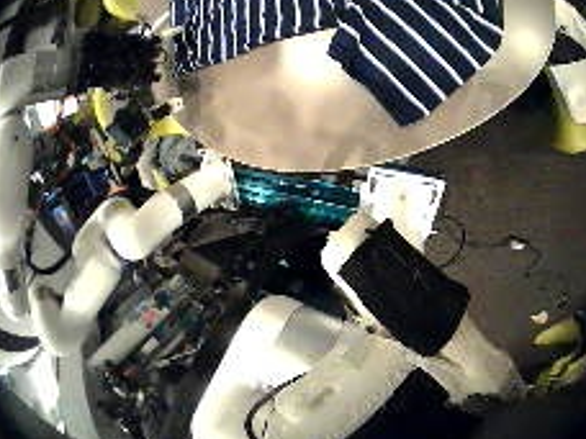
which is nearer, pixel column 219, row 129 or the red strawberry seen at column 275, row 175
There isn't a red strawberry in this view.

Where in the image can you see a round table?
column 278, row 127

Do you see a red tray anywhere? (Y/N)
N

